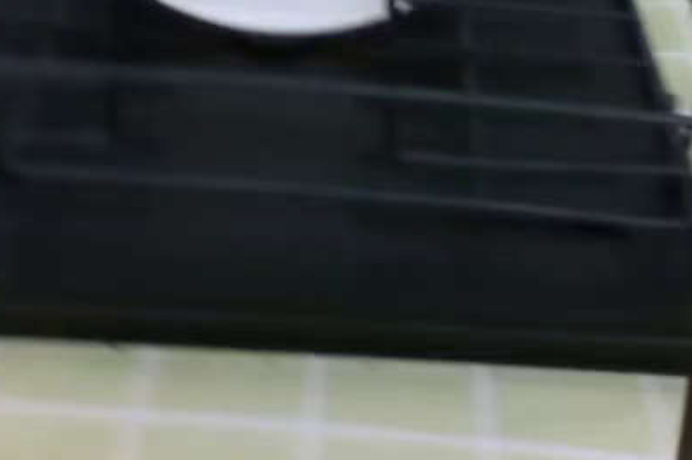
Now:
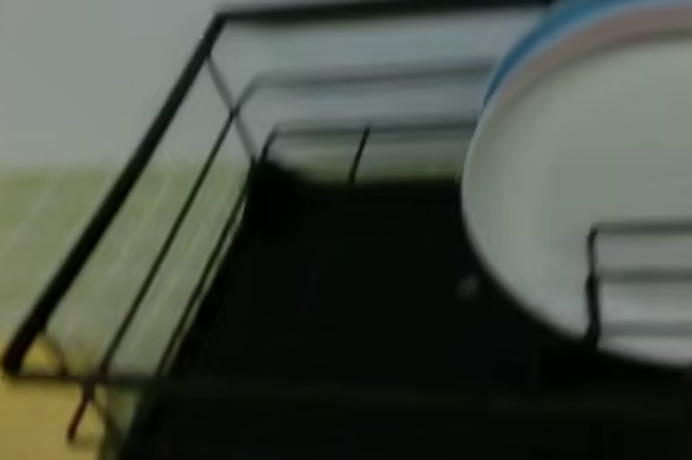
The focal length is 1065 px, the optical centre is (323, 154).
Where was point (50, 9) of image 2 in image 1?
out of view
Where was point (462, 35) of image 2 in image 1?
out of view
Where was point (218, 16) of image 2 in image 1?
out of view
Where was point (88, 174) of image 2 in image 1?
out of view
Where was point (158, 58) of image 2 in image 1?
out of view
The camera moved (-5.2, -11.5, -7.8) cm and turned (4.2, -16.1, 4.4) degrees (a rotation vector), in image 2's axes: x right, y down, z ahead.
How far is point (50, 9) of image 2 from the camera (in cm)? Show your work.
Same point in image 1: out of view, so can't triangulate
Estimated depth ~ 63.6 cm
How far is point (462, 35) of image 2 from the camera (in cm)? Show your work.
Same point in image 1: out of view, so can't triangulate
Estimated depth ~ 58.3 cm
